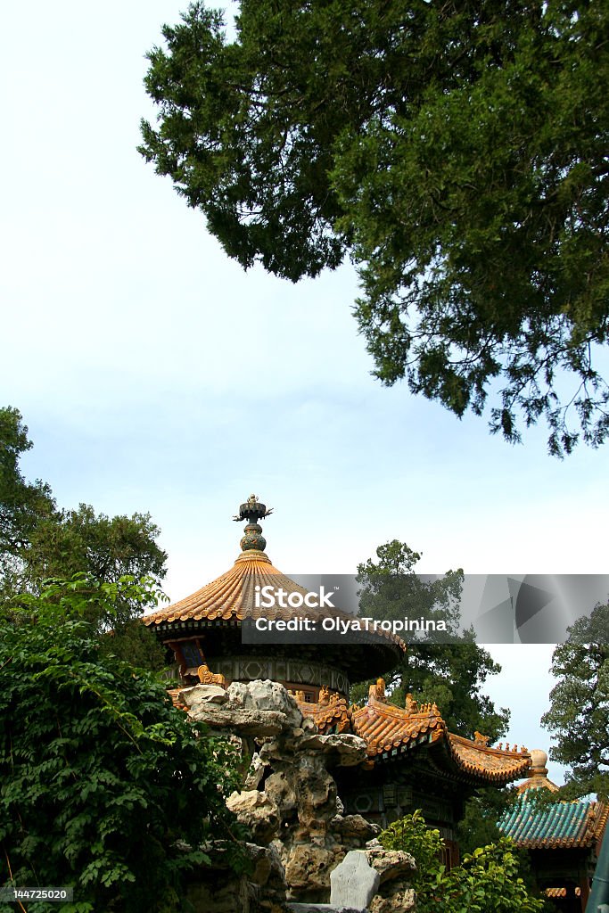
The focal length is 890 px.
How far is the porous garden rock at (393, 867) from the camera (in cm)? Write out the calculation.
Edge pixels: (369, 863), (416, 864)
Real size: about 34.2 cm
Size in pixels = sqrt((416 - 369)^2 + (864 - 863)^2) = 47 px
Depth = focal length * real size / size in pixels = 890 * 34.2 / 47 = 647.6 cm
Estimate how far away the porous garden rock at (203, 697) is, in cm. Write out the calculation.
Edge pixels: (178, 699), (227, 692)
Real size: about 35.0 cm
Size in pixels = sqrt((227 - 178)^2 + (699 - 692)^2) = 49 px
Depth = focal length * real size / size in pixels = 890 * 35.0 / 49 = 635.7 cm
